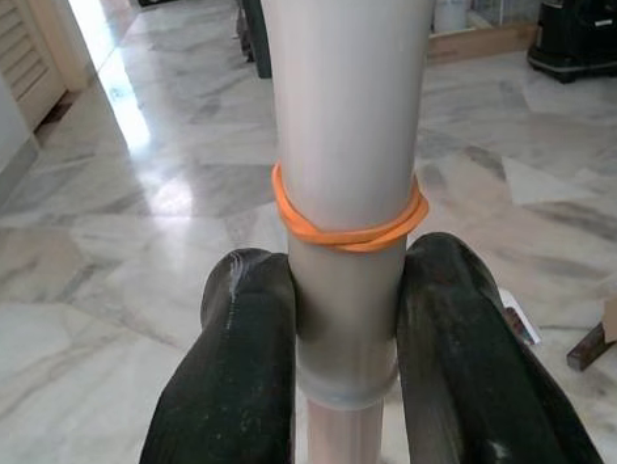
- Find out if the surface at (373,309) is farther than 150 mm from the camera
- No.
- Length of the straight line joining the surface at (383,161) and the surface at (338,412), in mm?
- 62 mm.
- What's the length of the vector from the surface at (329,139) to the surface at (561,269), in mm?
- 1157 mm.
